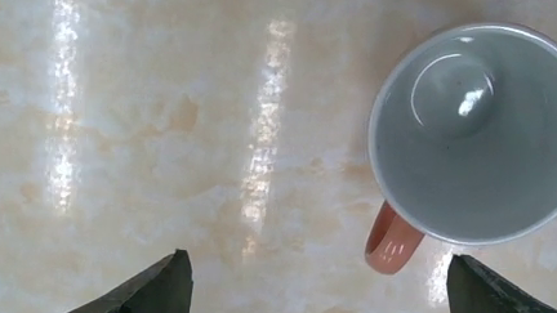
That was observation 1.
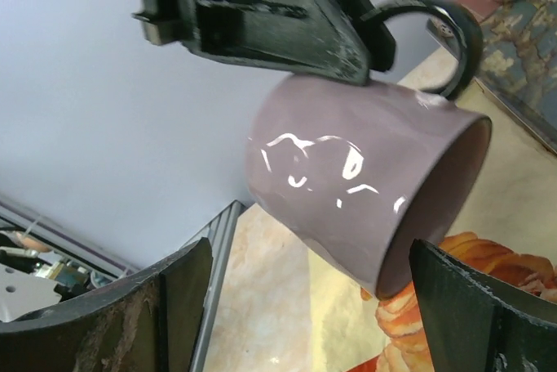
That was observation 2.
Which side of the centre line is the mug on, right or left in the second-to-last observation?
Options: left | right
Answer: right
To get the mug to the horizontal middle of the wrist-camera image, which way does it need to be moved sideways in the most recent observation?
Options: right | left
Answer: left
